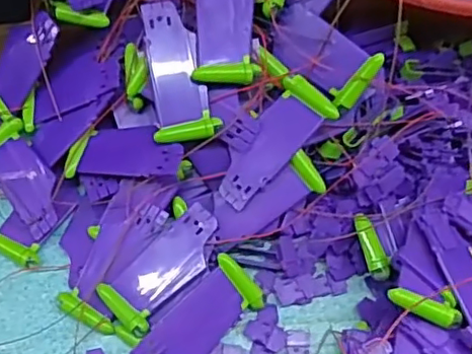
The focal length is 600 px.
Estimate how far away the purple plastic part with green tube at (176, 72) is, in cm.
38.7
